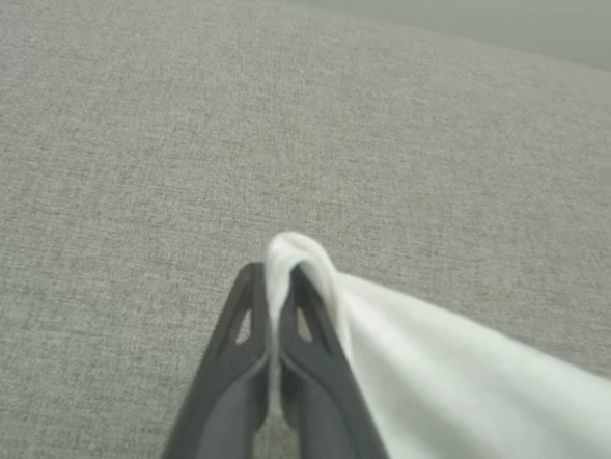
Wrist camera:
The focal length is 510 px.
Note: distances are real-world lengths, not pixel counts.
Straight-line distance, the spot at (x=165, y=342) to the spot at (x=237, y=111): 122 mm.
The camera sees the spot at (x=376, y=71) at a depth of 287 mm.
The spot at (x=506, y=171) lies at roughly 242 mm from the camera.
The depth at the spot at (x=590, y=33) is 594 mm.
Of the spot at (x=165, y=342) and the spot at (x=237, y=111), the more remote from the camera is the spot at (x=237, y=111).
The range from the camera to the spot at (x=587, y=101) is 327 mm.
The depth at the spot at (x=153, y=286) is 157 mm.
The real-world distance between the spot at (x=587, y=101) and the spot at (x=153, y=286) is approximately 295 mm.
